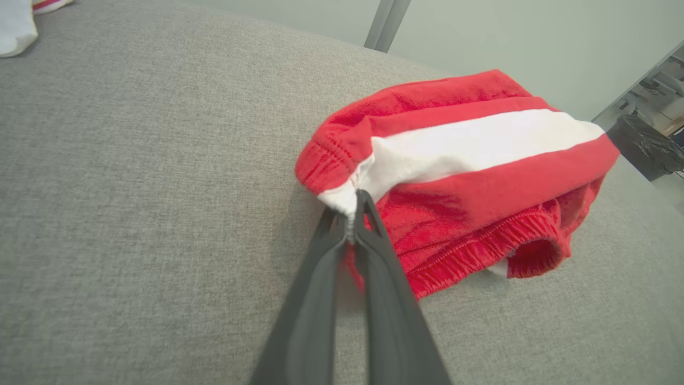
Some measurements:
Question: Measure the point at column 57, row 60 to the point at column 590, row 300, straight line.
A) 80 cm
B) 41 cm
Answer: B

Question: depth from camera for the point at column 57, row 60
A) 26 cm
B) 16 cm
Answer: B

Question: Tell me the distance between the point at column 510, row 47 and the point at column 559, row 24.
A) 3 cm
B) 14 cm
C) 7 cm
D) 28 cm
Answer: B

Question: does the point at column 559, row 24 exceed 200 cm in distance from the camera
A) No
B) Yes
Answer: A

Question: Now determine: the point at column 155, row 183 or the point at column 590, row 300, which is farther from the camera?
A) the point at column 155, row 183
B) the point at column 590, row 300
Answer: B

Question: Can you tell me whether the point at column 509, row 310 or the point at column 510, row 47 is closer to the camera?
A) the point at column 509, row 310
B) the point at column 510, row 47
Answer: A

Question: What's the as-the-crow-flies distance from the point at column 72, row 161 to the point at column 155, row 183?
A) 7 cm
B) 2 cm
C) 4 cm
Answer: C

